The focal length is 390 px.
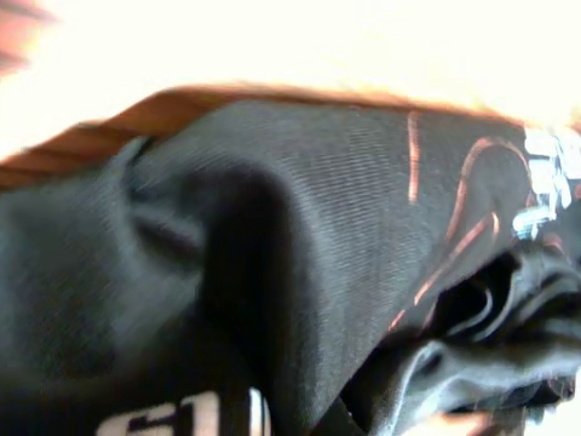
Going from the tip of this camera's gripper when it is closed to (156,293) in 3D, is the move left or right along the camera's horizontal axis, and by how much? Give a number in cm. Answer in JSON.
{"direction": "left", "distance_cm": 2.0}

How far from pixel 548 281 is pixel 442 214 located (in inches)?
4.31

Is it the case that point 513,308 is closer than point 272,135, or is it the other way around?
point 272,135

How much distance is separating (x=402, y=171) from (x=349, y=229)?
2.4 centimetres

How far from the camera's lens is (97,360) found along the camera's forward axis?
2.72 inches

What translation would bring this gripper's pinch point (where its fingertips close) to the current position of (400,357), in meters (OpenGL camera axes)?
(0.038, -0.008, -0.023)

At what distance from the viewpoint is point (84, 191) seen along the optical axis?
0.216 ft

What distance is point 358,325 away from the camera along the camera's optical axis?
0.087 m

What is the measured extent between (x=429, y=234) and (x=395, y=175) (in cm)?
2.1

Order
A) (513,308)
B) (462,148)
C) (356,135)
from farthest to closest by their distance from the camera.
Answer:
(513,308) → (462,148) → (356,135)

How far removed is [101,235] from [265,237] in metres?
0.030

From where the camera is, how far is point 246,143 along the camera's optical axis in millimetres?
74

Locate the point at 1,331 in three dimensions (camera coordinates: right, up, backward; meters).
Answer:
(-0.048, -0.019, -0.063)

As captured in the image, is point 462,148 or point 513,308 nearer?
point 462,148

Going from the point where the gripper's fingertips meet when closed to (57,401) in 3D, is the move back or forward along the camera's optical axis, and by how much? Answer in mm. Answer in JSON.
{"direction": "back", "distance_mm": 29}

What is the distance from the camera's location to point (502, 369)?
15.4cm

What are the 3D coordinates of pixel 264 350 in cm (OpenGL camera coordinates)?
(-0.5, -2.6, -7.8)

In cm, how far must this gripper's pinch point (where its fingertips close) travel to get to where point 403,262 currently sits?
4.0

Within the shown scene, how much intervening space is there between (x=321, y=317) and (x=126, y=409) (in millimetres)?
40

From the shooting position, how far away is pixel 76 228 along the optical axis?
0.066m

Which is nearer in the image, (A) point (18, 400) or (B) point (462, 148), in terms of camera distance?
(A) point (18, 400)

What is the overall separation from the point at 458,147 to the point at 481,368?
86mm

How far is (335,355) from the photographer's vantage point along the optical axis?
80 mm

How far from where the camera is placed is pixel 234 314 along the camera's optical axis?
8.1 cm

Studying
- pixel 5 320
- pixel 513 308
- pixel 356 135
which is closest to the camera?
pixel 5 320

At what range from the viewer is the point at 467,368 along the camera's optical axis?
0.474 ft

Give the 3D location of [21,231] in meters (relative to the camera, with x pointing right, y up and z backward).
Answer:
(-0.045, -0.002, -0.063)
